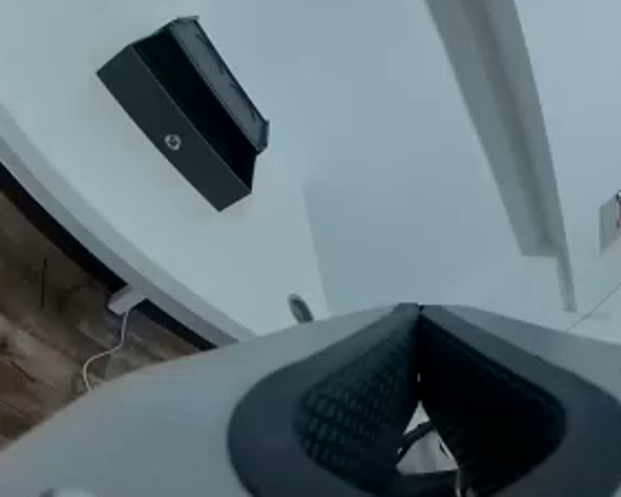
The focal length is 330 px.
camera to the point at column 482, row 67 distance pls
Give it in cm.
76.5 centimeters or so.

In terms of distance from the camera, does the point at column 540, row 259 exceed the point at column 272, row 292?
yes

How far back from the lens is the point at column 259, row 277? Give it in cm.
47.9 centimeters.

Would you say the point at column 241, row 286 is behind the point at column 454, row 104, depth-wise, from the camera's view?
no

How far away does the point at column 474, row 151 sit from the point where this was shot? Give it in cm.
Close to 95.6 centimeters.

